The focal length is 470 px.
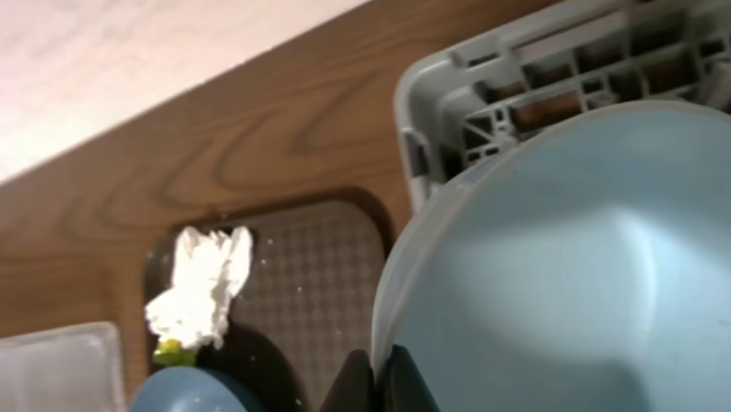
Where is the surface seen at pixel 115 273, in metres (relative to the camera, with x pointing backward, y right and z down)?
(-0.560, -0.301, 0.081)

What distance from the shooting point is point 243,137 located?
47.5 centimetres

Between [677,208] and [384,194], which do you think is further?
[384,194]

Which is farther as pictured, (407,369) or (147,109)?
(147,109)

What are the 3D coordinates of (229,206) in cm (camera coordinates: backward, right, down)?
(-47.8, -13.9, 0.0)

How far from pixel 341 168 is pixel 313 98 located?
7.5 centimetres

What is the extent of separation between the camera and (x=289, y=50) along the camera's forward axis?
0.453 meters

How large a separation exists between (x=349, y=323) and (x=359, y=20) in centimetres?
26.7

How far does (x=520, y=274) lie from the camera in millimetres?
132

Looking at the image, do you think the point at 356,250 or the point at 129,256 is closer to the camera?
the point at 356,250

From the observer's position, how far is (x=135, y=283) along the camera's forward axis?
1.775 ft

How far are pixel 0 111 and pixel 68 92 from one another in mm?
82

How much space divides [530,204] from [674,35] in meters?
0.234

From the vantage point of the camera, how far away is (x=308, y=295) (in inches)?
16.61

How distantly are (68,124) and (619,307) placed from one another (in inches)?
23.90

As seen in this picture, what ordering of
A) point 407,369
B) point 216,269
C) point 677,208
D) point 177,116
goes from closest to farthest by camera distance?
point 407,369 → point 677,208 → point 216,269 → point 177,116

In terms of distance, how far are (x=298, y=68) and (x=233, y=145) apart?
0.105 meters

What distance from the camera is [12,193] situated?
27.14 inches

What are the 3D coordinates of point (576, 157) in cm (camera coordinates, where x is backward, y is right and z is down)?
(-11.5, 5.2, -1.2)

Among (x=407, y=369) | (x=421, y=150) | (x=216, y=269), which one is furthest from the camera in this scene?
(x=216, y=269)

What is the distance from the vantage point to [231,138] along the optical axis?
483 millimetres

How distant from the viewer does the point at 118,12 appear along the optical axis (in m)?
0.376

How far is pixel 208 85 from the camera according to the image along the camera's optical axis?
0.504m
